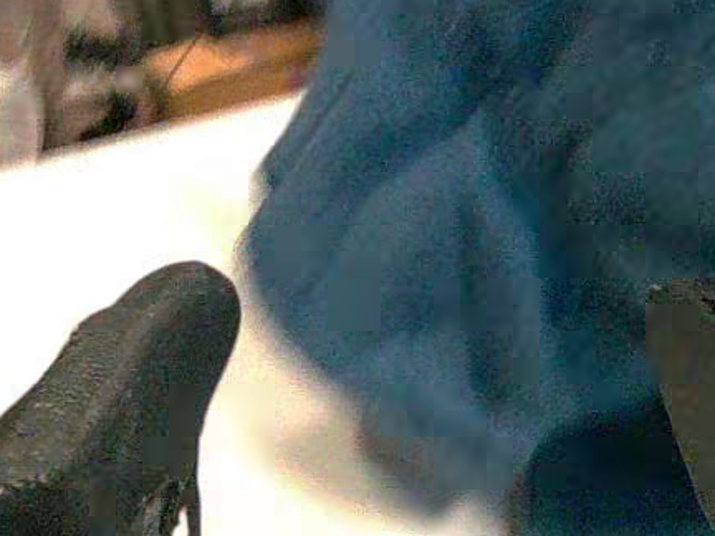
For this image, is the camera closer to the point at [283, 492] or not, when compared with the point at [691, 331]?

No

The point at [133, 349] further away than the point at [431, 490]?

No

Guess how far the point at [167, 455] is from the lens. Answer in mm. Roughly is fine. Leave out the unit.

77

